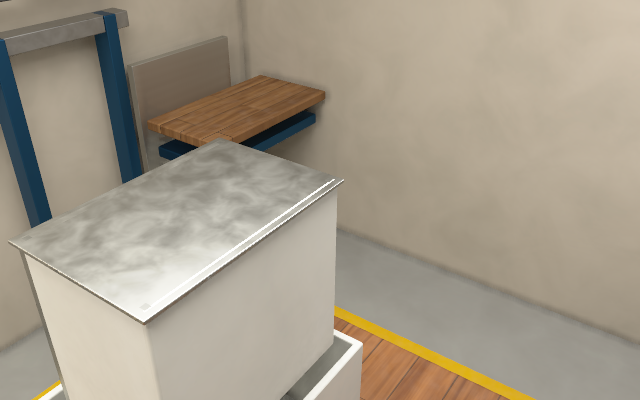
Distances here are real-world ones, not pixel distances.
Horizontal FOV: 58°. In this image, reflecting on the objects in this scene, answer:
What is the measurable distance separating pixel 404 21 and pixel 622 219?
4.430ft

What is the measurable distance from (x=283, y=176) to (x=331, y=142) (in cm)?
236.5

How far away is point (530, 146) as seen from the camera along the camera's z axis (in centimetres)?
269.9

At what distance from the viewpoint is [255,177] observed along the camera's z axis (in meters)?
1.04

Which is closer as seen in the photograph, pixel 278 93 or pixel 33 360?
pixel 33 360

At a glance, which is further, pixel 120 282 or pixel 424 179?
pixel 424 179

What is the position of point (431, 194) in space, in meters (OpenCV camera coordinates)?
(0.600, -0.030, 3.133)

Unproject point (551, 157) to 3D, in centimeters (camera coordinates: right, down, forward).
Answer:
(105.9, -19.4, 266.2)

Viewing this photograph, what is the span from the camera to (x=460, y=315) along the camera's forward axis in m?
2.97

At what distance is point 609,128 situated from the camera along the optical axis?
8.082ft

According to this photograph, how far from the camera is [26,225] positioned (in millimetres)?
2643

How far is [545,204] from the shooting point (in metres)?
2.78

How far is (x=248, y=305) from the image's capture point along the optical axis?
3.016 feet

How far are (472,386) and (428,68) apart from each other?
170.3 centimetres

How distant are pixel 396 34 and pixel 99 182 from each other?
5.396ft

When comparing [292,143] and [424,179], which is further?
[292,143]

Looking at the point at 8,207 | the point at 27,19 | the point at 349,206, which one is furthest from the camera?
the point at 349,206

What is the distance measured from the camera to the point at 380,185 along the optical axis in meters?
3.31

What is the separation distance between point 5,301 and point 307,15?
2.05 meters

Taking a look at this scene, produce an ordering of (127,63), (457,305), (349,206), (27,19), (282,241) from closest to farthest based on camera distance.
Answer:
(282,241)
(27,19)
(127,63)
(457,305)
(349,206)

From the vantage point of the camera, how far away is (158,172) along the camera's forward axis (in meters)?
1.05

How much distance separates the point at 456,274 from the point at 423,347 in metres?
0.63

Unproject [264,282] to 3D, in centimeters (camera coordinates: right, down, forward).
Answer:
(-8.9, 13.3, 93.8)
